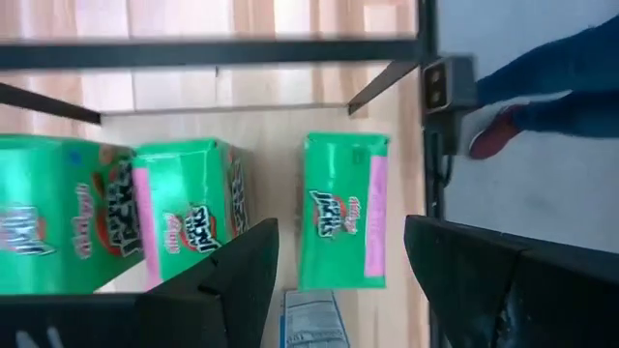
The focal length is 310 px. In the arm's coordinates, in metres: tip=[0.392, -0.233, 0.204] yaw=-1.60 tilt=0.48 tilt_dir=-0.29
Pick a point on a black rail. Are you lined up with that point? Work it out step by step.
Black rail: at (214, 52)
Where the gripper would land: (322, 226)
Gap right in the image ≈ -0.046 m
Gap up in the image ≈ 0.065 m
Image right, in the arm's axes = (cos(yaw), sin(yaw)) = (cos(-1.60), sin(-1.60)) = (-0.029, -1.000)
Image up, in the arm's axes = (-sin(yaw), cos(yaw)) = (1.000, -0.029)
Move = gap right × image right + gap up × image up = -0.046 × (-0.029, -1.000) + 0.065 × (1.000, -0.029) = (0.066, 0.044) m
Target = tip + move = (0.392, -0.233) + (0.066, 0.044) = (0.458, -0.189) m
Distance to move = √(0.066² + 0.044²) = 0.079 m
Lined up (within 0.02 m)? 0.079 ≥ 0.02, so no
